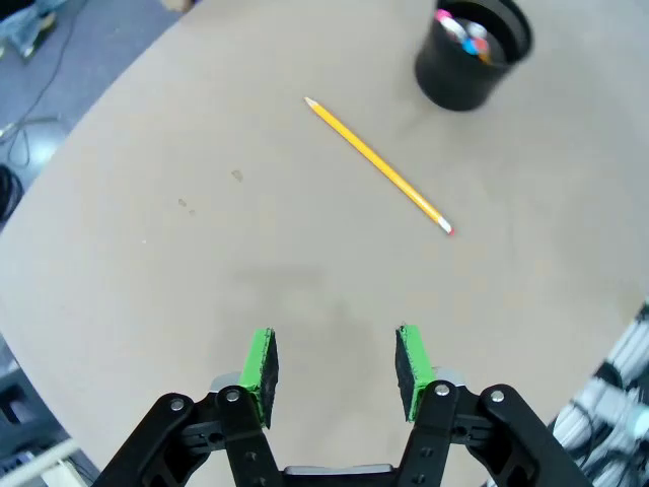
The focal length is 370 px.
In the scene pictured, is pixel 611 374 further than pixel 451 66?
Yes

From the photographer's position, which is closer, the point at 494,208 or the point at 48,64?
the point at 494,208

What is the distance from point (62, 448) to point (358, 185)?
1.15 meters

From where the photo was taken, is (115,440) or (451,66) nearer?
(451,66)

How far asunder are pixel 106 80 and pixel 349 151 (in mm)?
1463

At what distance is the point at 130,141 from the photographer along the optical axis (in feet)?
1.08

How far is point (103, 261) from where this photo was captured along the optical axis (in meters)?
0.33

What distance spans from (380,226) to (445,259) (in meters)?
0.07

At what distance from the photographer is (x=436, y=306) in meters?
0.32

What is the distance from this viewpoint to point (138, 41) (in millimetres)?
1251

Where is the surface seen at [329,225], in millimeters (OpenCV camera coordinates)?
(5, -19, 321)

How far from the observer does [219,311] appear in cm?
32.5

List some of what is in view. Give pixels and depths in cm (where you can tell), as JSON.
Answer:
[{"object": "black mesh pen holder", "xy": [470, 59]}, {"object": "yellow-orange pencil", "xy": [377, 165], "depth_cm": 31.5}]

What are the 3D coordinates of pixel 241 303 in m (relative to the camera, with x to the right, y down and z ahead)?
(-0.073, 0.051, 0.324)

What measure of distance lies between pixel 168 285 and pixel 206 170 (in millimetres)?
113

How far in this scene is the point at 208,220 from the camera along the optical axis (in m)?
0.33

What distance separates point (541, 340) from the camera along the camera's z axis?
1.021 feet

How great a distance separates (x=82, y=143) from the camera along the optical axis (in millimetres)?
332
